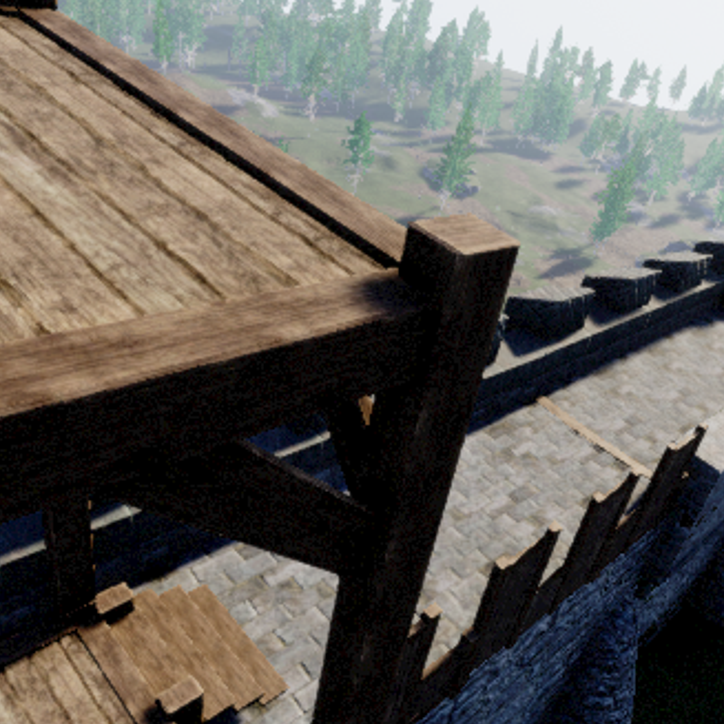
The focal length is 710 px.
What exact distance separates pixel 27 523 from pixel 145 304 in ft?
23.8

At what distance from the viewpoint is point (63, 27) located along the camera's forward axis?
15.1 feet

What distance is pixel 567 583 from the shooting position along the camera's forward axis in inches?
380

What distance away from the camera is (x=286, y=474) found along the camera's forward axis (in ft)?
8.09

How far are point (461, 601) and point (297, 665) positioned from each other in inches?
91.8

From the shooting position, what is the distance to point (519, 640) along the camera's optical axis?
965 centimetres

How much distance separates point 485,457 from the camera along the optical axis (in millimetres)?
12229

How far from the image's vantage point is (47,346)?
188 cm

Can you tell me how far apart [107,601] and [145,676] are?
921 mm

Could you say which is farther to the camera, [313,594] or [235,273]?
[313,594]

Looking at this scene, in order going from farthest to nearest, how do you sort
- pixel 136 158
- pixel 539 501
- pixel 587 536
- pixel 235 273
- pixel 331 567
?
pixel 539 501 → pixel 587 536 → pixel 136 158 → pixel 331 567 → pixel 235 273

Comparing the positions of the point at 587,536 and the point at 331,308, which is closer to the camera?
the point at 331,308

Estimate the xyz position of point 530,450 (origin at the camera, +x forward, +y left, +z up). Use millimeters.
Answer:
(12541, -3103, -1630)

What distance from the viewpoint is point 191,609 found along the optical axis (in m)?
8.74

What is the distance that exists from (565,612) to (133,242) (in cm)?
997

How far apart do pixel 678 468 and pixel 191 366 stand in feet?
34.3

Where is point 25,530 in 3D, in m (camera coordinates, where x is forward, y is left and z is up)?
(8.48, 3.52, -1.84)

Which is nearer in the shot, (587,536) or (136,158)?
(136,158)

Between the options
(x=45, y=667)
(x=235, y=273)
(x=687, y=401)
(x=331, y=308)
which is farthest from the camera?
(x=687, y=401)

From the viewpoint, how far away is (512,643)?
30.0ft

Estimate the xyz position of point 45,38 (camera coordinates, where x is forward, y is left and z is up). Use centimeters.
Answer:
(452, 174, 184)

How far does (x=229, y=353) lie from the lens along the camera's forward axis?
198cm

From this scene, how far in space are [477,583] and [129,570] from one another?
4.45 metres
